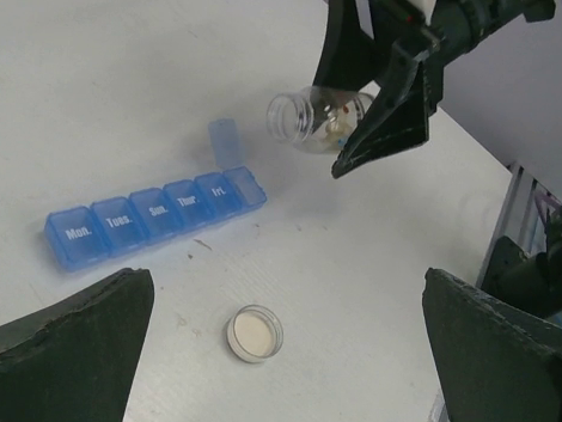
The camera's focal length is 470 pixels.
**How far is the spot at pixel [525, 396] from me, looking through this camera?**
8.2 cm.

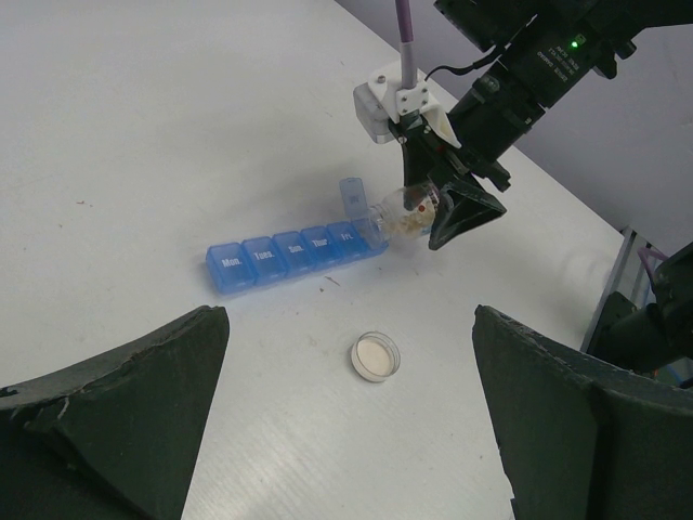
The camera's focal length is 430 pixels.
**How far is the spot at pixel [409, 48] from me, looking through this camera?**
24.1 cm.

